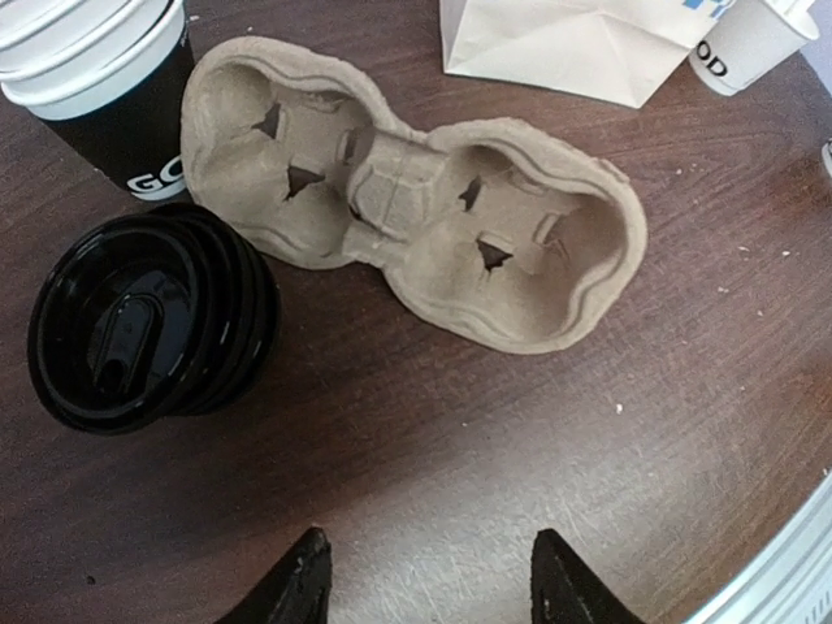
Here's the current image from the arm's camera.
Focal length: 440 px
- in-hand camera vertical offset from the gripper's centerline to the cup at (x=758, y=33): 20.6 centimetres up
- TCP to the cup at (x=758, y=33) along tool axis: 24.1 centimetres
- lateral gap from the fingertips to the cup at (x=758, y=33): 26.1 centimetres to the right
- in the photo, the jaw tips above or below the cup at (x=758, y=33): below
